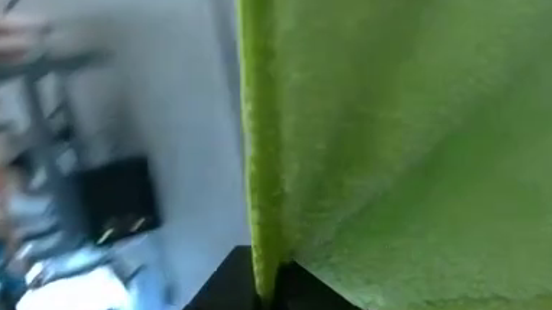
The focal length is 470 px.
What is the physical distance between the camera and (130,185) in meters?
3.017

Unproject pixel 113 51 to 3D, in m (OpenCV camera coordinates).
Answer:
(-1.039, -0.664, 2.934)

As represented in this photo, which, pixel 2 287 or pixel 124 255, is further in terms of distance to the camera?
pixel 124 255

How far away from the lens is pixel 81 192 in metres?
2.935

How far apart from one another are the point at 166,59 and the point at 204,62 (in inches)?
13.70

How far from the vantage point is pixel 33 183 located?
9.478 ft

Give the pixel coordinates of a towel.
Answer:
(447,113)

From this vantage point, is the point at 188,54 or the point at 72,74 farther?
the point at 72,74

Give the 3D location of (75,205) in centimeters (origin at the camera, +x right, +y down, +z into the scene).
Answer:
(-131.6, 33.0, 293.2)

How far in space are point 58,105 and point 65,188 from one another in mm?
577

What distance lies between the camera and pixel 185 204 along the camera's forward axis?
8.783 ft

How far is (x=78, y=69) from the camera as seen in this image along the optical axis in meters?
3.148

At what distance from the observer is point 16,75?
2.888m

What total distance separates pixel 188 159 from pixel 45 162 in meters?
1.060

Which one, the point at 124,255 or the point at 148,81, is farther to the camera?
the point at 124,255

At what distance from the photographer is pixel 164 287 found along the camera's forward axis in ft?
10.341

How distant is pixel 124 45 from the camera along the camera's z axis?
2.809m

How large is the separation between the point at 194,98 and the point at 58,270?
1540 millimetres
